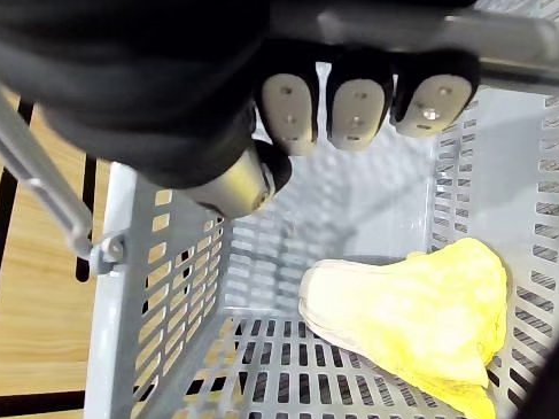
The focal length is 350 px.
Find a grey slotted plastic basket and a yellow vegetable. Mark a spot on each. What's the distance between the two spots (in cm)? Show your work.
Grey slotted plastic basket: at (200, 339), depth ≈ 26.9 cm
Yellow vegetable: at (422, 304), depth ≈ 26.4 cm
Difference across the image ≈ 17.3 cm
Depth difference = 26.9 − 26.4 = 0.5 cm
Total distance = √(difference across the image² + depth difference²) = √(17.3² + 0.5²) = 17.3 cm
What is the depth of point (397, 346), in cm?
25.7
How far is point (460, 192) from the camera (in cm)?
30.0
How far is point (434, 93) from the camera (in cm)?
8.0
